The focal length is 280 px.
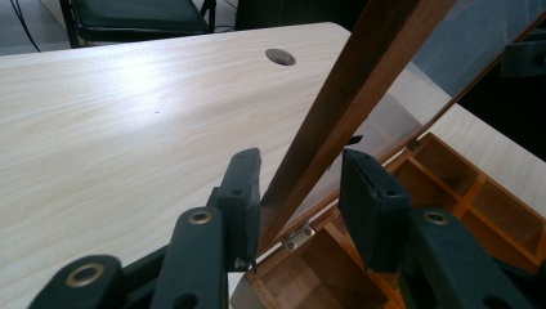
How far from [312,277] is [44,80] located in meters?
0.311

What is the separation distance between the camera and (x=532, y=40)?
24.2cm

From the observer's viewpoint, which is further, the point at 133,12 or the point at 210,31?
the point at 210,31

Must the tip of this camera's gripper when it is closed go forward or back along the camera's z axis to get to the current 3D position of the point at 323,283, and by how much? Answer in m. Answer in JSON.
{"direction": "forward", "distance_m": 0.096}

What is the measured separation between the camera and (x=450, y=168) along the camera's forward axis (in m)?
0.291

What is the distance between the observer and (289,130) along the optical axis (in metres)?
0.324

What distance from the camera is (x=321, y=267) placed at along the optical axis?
20.5 cm

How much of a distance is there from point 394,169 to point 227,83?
0.222 metres

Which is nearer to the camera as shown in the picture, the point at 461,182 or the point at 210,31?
the point at 461,182

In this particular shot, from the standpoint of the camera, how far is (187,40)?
395 millimetres

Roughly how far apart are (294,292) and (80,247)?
0.490ft

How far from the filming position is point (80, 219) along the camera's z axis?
0.645 feet

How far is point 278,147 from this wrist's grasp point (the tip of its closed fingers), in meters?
0.187

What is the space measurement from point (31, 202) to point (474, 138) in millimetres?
546

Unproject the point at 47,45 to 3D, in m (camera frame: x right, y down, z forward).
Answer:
(-0.978, -0.472, 1.198)

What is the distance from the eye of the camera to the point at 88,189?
0.212 meters

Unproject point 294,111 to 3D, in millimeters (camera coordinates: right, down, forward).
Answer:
(26, -55, 352)

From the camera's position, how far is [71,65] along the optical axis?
0.298 m

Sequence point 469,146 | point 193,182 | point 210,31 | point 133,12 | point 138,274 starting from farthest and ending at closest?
1. point 210,31
2. point 133,12
3. point 469,146
4. point 193,182
5. point 138,274

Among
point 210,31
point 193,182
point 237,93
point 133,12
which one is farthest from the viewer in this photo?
point 210,31

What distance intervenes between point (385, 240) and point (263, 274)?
0.334 feet

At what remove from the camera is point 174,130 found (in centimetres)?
27.6

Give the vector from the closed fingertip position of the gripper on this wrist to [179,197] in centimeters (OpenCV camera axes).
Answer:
(-8.6, 2.8, 11.6)

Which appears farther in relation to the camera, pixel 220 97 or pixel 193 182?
pixel 220 97

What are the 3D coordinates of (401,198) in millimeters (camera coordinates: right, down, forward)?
(31, 11, 69)

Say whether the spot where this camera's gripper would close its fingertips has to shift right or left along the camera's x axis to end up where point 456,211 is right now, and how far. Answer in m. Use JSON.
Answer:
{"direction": "right", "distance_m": 0.143}

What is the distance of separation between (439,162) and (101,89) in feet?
1.192
